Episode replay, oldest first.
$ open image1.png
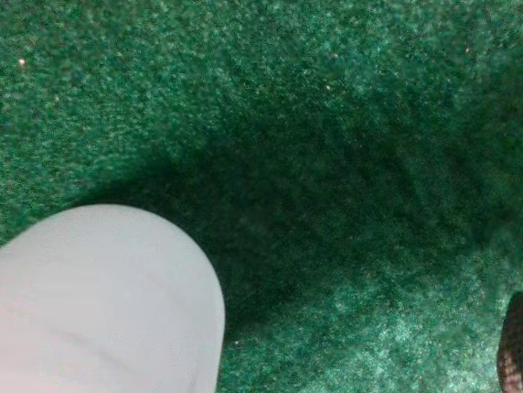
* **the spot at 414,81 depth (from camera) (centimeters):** 16.4
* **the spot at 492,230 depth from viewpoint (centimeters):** 17.5
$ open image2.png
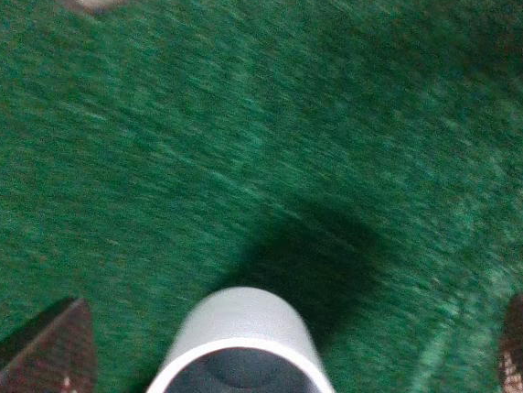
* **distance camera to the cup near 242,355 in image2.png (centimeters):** 29.6
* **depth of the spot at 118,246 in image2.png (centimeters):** 29.4
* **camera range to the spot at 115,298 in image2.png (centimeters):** 29.6
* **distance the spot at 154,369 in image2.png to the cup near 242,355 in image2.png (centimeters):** 4.8
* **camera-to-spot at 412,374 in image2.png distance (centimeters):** 30.7
